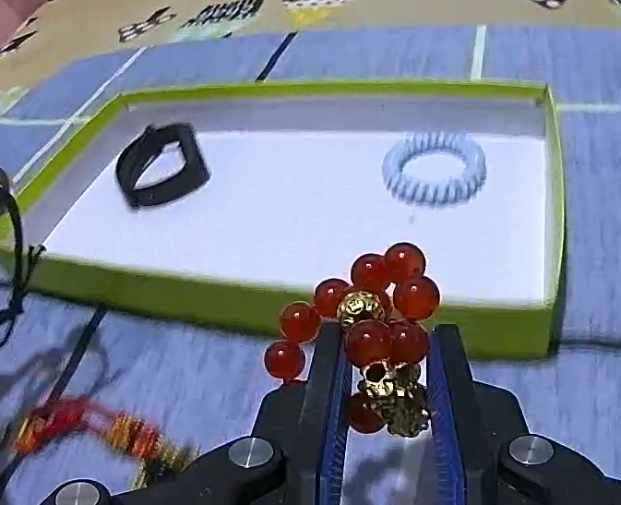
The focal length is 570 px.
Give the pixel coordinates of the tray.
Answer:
(551, 226)

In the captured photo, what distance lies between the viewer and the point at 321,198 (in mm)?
289

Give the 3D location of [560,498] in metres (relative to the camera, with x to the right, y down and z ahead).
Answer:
(0.031, 0.032, 0.063)

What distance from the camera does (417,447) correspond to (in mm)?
185

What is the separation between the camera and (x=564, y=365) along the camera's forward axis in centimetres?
19.2

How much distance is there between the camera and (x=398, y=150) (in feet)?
0.96

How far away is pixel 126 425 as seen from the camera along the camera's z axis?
20.7 centimetres

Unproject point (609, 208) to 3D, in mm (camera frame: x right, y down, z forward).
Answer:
(140, -19, 240)

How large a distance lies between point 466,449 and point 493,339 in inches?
4.88

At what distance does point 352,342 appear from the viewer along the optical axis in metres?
0.11

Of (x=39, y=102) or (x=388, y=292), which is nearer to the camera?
(x=388, y=292)

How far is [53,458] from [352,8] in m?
0.61

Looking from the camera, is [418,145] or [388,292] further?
[418,145]

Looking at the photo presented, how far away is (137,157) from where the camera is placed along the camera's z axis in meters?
0.34

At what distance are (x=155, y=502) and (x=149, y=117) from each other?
331mm

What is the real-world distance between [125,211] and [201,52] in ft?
0.69

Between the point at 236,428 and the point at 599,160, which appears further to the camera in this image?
the point at 599,160

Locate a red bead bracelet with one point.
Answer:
(377, 308)

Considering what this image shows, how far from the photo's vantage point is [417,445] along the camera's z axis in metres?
0.18
